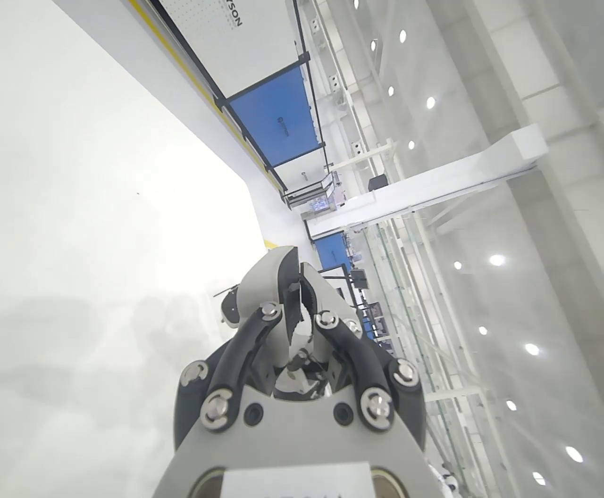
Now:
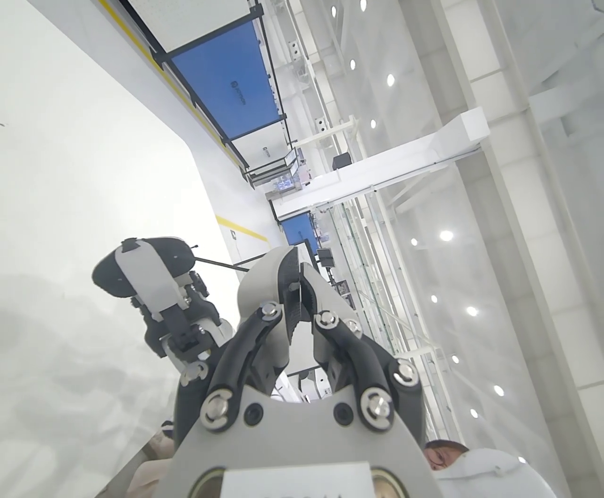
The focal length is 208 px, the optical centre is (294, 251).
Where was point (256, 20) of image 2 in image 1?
[303, 64]
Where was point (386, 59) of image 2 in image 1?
[425, 83]
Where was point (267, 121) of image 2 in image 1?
[307, 149]
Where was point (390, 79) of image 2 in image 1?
[431, 102]
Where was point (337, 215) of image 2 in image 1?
[371, 235]
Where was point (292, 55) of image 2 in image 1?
[332, 87]
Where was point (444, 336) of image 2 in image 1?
[497, 376]
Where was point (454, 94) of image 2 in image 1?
[503, 113]
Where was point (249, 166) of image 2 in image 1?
[287, 189]
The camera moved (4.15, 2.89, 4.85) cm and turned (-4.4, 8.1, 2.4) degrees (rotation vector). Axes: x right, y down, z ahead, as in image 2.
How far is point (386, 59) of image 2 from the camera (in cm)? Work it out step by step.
In image 1: (425, 83)
Lens distortion: small
Without the rotation = (425, 83) rotated by (4.4, -8.1, -2.4) degrees = (387, 64)
Parallax in y = 64 − 59 = 5 px, too small to triangulate
Depth ≈ 309.2 cm
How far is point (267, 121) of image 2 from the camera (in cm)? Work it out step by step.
In image 1: (307, 149)
Lens distortion: small
Without the rotation = (307, 149) rotated by (4.4, -8.1, -2.4) degrees = (273, 128)
Parallax in y = 128 − 121 = 7 px, too small to triangulate
Depth ≈ 206.6 cm
